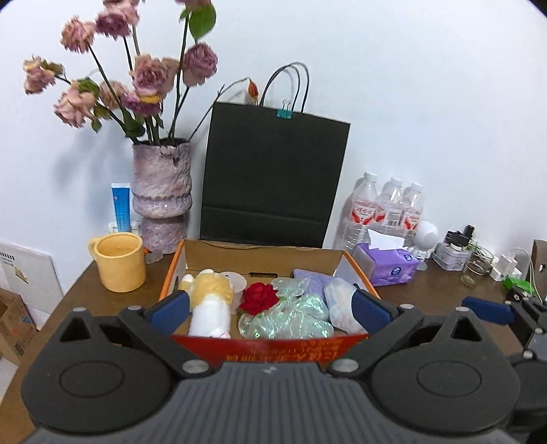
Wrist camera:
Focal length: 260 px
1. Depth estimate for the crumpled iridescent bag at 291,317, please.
~35.0 centimetres.
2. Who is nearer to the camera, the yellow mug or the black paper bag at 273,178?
The yellow mug.
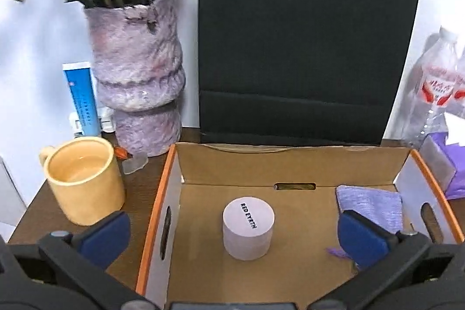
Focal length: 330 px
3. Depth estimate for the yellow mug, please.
~34.4 centimetres.
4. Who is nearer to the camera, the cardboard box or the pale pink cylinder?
The pale pink cylinder.
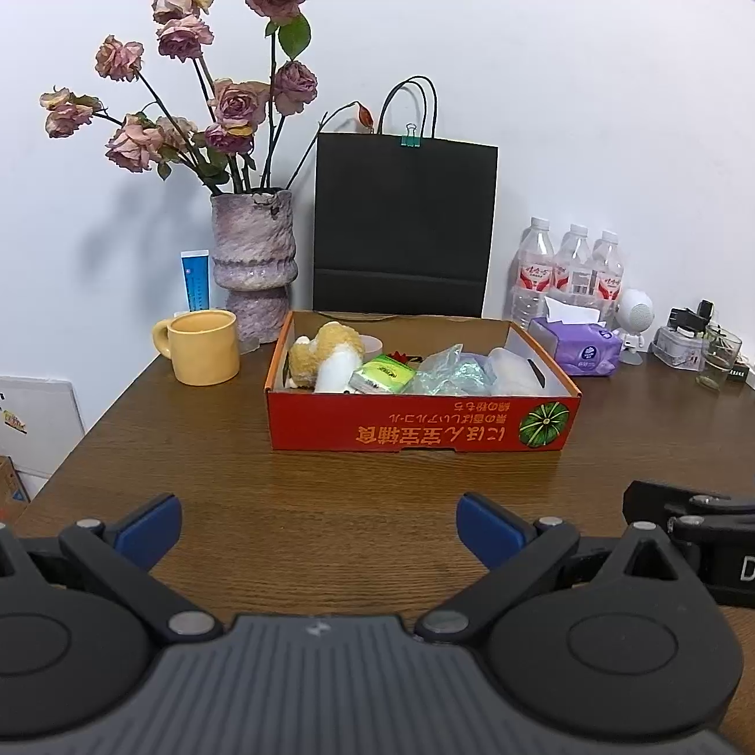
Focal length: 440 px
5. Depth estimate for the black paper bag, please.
~56.8 centimetres.
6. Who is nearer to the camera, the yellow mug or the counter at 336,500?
The counter.
